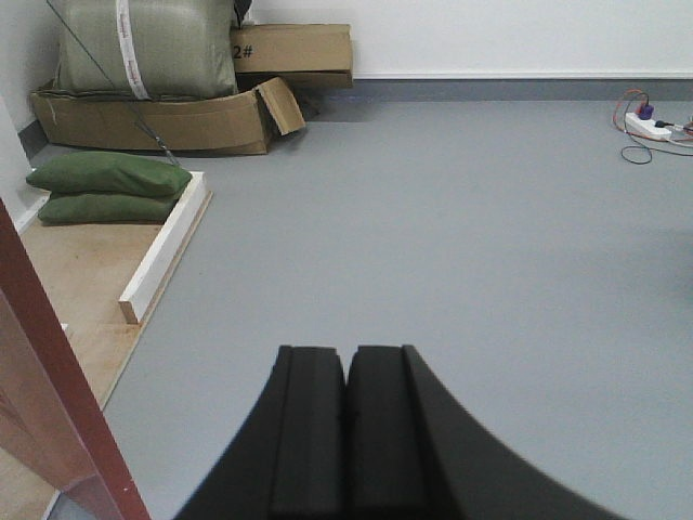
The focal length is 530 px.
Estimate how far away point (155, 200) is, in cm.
173.1
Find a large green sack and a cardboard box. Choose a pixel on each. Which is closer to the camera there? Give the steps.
Large green sack: at (181, 43), depth ≈ 195.0 cm
Cardboard box: at (311, 54), depth ≈ 222.4 cm
Compare the depths: 195.0 < 222.4
Closer to the camera: large green sack
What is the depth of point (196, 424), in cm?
117.4
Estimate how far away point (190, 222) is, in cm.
175.5
